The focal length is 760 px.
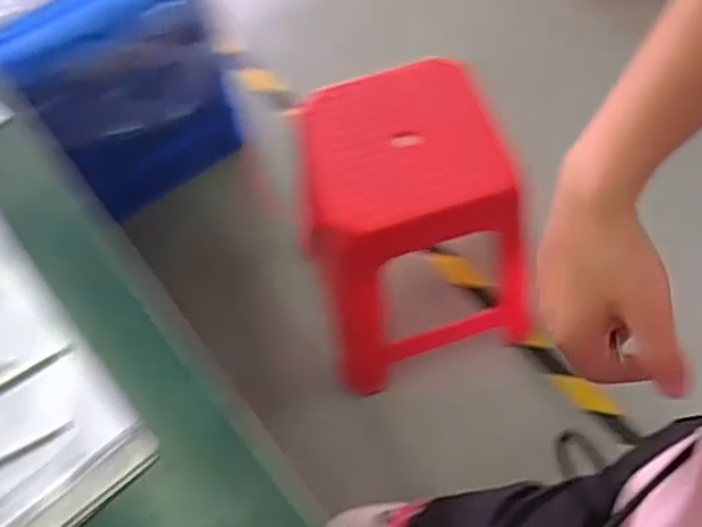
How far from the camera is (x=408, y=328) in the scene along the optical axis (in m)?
1.306

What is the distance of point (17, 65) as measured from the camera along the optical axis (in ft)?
3.644

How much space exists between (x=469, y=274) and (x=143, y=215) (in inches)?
22.78

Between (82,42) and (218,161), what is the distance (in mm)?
355

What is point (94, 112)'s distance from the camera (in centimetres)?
117.6

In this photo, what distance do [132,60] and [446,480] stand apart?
78.3 centimetres

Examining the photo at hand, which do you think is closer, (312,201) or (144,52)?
(312,201)

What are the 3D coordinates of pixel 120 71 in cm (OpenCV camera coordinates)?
(-34.7, -29.2, 116.5)

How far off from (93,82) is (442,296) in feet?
2.169

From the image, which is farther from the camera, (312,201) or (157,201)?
(157,201)

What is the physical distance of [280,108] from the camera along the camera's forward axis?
5.086 feet

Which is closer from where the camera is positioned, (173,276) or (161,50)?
(161,50)

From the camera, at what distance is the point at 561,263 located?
0.377 meters

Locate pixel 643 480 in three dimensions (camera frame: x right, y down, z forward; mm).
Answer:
(159, 118, 407)

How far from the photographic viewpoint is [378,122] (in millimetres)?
1020

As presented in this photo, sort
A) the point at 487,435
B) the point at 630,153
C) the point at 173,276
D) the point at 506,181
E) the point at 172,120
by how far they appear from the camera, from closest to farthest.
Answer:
the point at 630,153 < the point at 506,181 < the point at 487,435 < the point at 172,120 < the point at 173,276

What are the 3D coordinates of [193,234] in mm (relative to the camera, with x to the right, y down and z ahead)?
(-282, -54, 1389)

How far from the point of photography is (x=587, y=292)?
14.45 inches

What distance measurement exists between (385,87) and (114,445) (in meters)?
0.646

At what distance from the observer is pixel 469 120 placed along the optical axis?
1029 millimetres

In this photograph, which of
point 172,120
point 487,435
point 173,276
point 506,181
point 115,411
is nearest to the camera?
point 115,411

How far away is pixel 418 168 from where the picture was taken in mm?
999

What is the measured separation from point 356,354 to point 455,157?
1.174 ft
